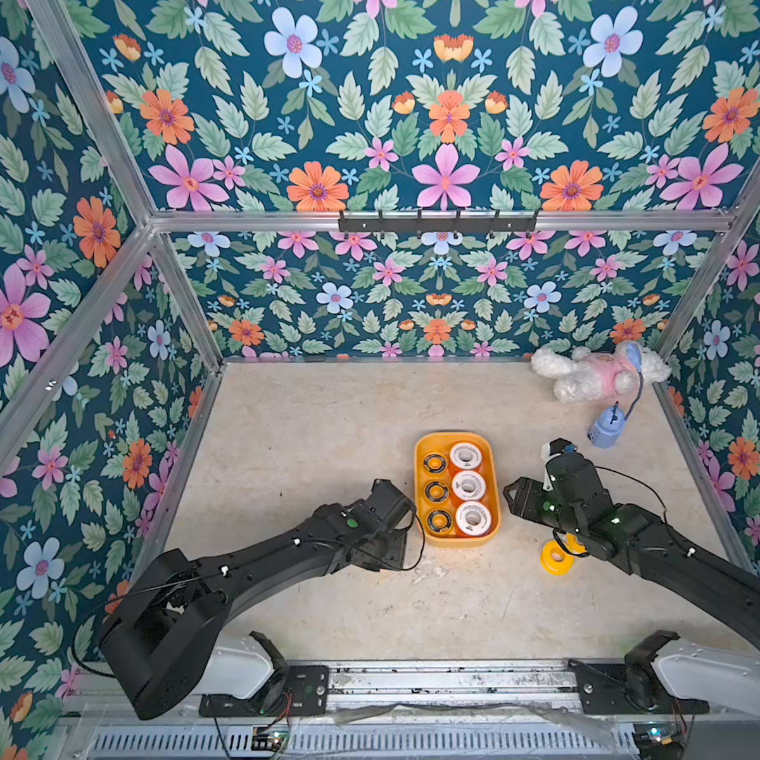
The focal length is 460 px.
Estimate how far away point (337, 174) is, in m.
0.89
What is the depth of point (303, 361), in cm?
124.4
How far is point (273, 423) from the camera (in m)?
1.12
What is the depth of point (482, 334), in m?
1.20
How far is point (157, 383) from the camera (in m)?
1.02
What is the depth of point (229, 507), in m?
0.96
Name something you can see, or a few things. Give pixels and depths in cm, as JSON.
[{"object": "aluminium front rail", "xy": [359, 691], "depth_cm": 76.6}, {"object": "white plush toy pink shirt", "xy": [579, 375], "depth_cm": 105.7}]
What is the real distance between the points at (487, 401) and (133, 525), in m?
0.81
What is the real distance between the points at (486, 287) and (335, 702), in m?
0.89
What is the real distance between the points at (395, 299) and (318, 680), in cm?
80.0
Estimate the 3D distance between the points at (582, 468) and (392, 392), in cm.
59.8
